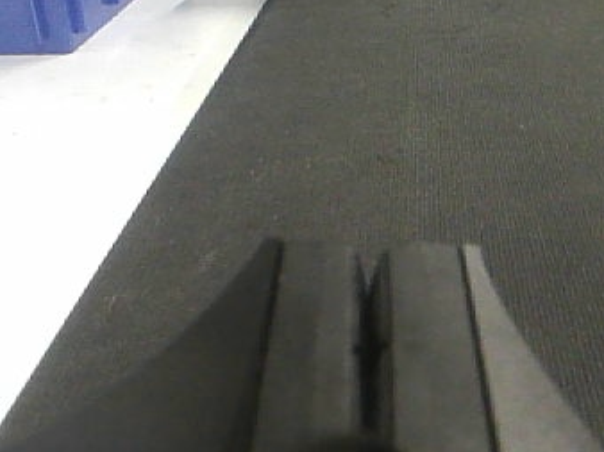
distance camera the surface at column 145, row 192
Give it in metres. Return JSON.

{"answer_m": 0.508}

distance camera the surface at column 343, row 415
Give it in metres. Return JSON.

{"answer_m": 0.085}

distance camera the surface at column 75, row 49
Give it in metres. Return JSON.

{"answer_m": 0.796}

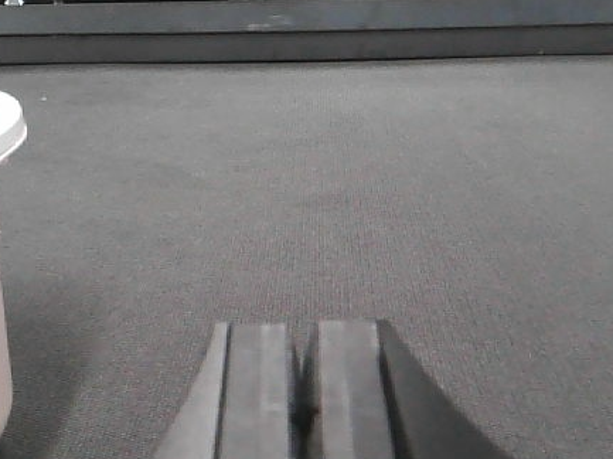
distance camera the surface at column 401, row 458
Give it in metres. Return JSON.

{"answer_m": 0.082}

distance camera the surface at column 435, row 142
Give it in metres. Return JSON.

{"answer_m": 0.634}

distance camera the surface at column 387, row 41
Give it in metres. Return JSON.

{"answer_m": 0.889}

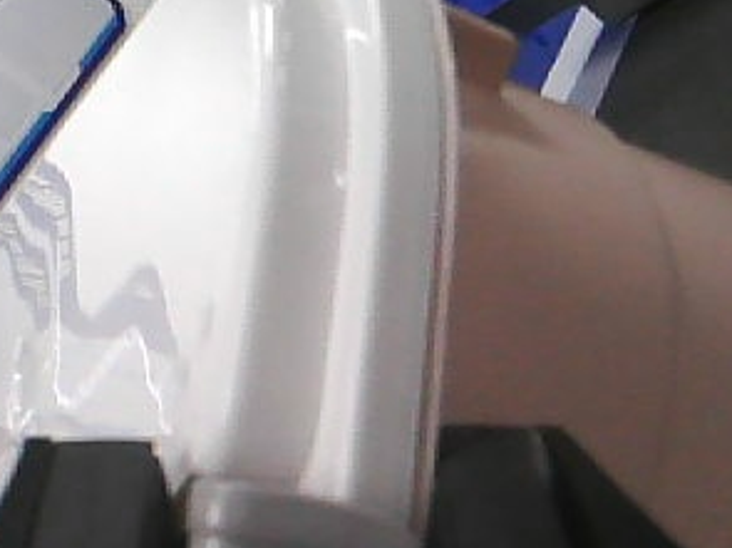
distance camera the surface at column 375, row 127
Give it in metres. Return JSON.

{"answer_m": 0.115}

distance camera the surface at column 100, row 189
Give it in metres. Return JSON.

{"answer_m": 0.172}

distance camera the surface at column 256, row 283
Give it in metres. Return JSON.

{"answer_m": 0.107}

